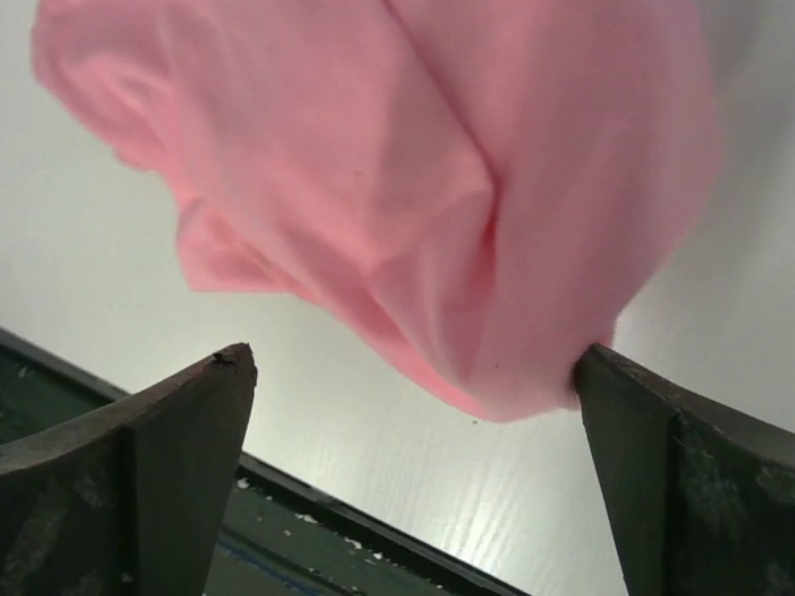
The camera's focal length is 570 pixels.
How much does the wrist need to advance for the fingertips to be even with the pink shirt at (425, 133), in centimeters? A rough figure will do.
9 cm

